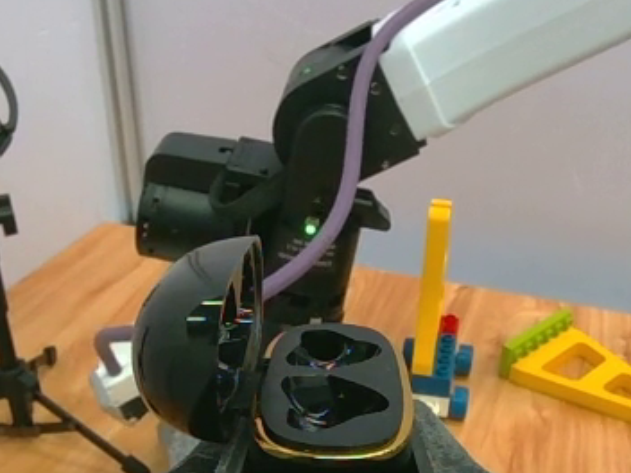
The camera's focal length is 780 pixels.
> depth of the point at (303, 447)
That's 10.1 centimeters.
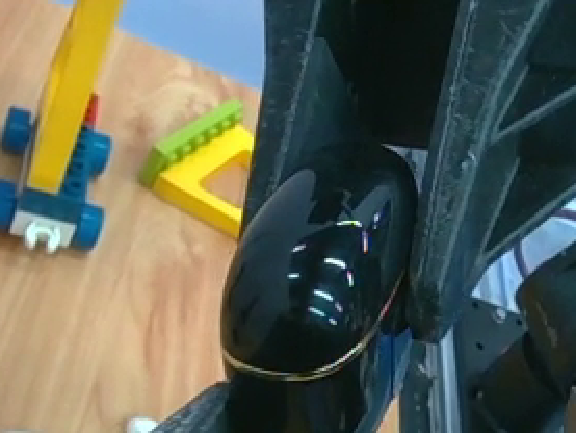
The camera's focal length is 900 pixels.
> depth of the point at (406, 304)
That's 14.1 centimeters.
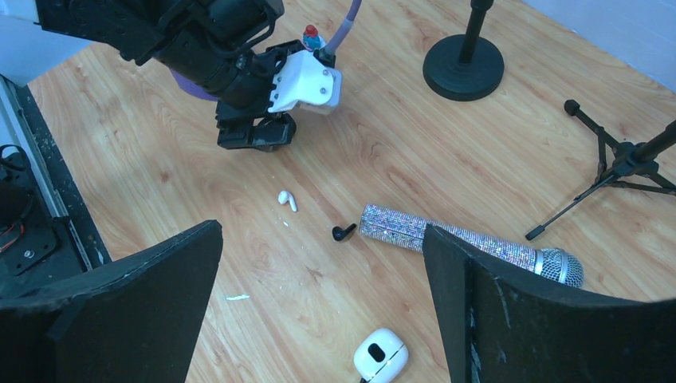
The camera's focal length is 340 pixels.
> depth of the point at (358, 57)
That's 52.6 centimeters.
